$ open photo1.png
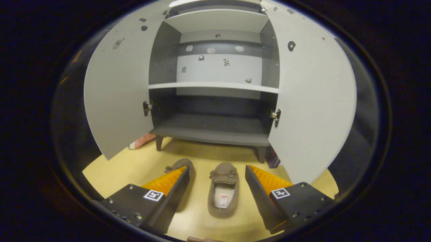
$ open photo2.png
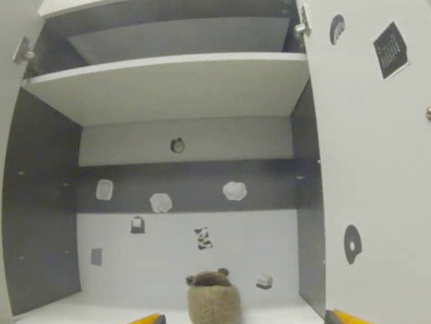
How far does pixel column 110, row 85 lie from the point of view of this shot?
Around 52.2 cm

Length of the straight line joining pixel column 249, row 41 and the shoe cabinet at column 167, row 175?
Around 40.3 cm

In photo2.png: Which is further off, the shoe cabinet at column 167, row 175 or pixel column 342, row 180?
The shoe cabinet at column 167, row 175

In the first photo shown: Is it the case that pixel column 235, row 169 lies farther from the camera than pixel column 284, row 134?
Yep

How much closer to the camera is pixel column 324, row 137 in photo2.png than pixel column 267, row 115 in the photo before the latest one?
7.6 cm

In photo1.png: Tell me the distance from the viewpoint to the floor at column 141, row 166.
Around 33.0 cm

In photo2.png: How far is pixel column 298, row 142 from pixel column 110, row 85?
Around 39.3 cm

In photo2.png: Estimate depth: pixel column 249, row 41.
Around 65.4 cm

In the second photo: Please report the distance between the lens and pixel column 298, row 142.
Around 60.7 cm

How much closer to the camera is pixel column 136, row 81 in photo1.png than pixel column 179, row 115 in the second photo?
42.7 cm

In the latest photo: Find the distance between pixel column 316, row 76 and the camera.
Around 38.3 cm

